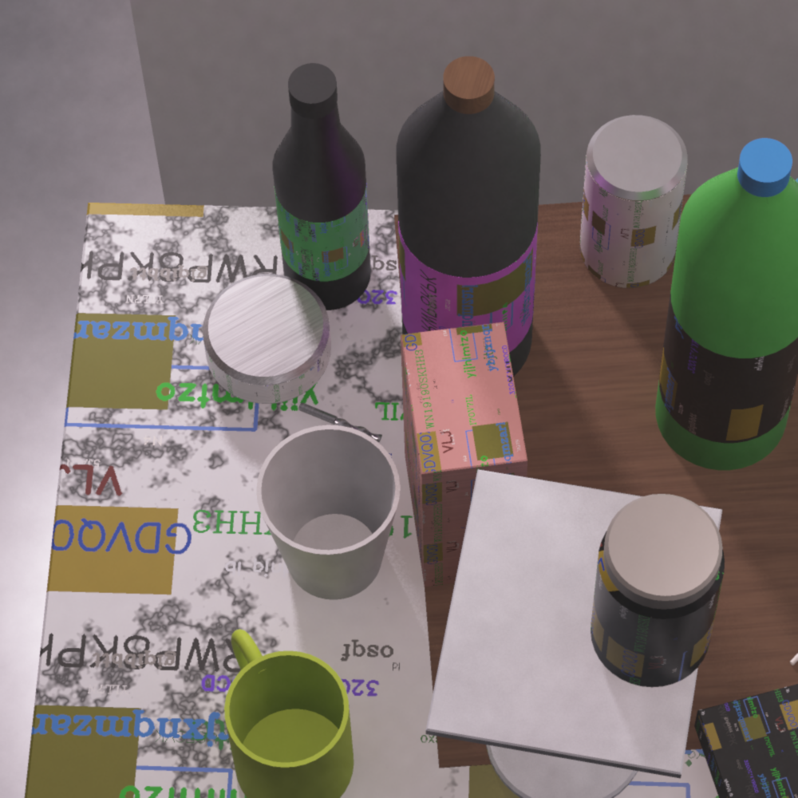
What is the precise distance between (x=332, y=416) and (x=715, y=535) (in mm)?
443

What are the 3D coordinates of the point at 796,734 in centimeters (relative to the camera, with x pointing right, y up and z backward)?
(24.7, -20.8, -175.7)

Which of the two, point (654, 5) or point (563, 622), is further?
point (654, 5)

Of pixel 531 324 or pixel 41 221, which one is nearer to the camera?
pixel 531 324

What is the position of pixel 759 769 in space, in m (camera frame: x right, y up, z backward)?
(0.222, -0.228, -1.747)

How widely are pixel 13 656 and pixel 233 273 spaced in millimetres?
905

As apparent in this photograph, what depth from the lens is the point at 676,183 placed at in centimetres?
183.9

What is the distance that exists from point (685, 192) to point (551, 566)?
0.892 meters

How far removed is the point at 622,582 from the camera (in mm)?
1498

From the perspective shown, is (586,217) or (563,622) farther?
(586,217)

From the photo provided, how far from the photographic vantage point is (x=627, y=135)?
1.853 metres

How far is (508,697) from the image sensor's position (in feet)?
5.246

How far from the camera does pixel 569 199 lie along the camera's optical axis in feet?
8.155

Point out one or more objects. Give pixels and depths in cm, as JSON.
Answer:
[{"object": "mug", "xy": [287, 724], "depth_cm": 179.2}, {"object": "box", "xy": [456, 432], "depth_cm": 170.3}]

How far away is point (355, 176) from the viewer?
181.6cm

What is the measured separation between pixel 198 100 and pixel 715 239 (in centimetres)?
81.0

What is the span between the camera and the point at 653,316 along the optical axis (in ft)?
6.330

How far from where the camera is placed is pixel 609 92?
233.7 centimetres
